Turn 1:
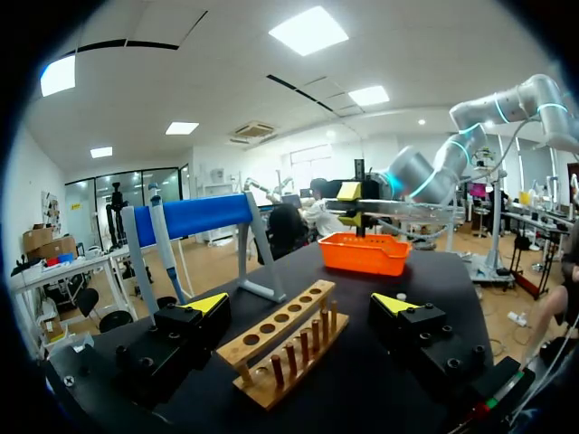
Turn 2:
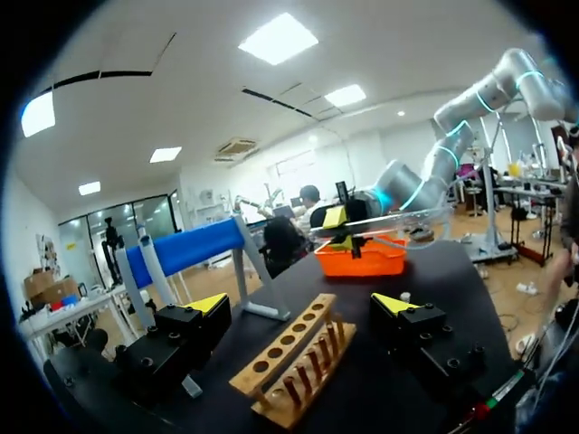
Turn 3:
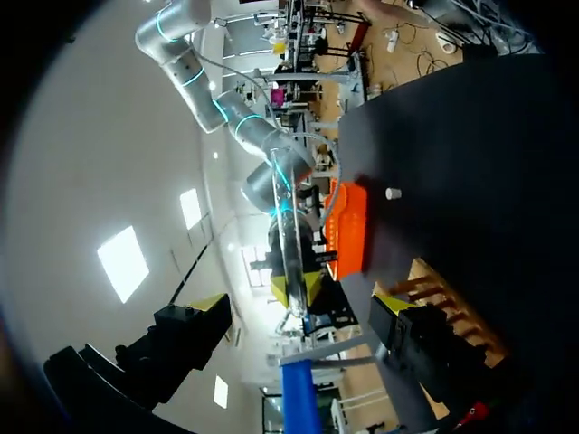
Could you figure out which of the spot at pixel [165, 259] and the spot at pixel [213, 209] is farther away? spot at pixel [213, 209]
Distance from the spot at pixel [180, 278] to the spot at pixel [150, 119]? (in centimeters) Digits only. 229
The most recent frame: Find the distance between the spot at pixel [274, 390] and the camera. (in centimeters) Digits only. 398
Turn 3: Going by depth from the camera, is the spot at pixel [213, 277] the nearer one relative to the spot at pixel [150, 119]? No
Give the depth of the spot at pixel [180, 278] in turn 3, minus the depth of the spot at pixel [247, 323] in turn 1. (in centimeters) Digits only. 202
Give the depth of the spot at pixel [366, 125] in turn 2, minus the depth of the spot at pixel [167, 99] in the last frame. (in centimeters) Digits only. 218
